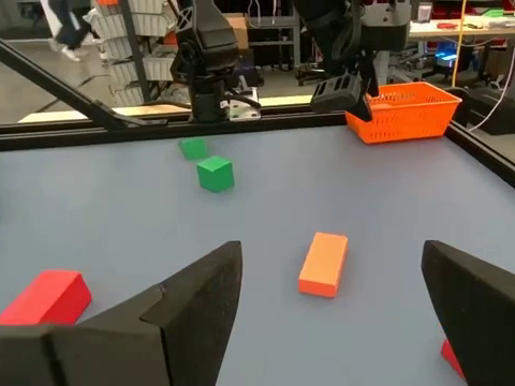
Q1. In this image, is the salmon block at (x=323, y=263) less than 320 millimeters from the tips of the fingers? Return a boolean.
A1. True

